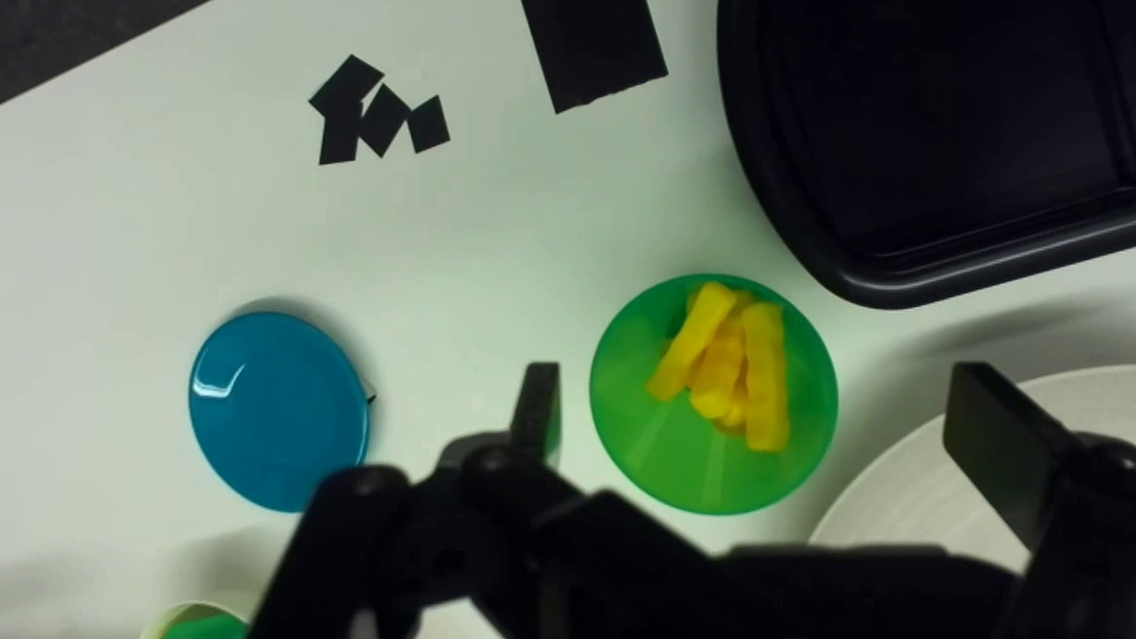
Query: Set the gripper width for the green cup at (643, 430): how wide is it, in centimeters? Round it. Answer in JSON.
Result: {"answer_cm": 8}
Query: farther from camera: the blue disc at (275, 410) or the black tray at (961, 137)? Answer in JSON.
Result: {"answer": "blue disc"}
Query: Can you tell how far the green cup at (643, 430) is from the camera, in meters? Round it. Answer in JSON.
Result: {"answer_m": 0.25}
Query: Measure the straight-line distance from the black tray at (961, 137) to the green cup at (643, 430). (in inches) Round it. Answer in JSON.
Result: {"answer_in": 6}
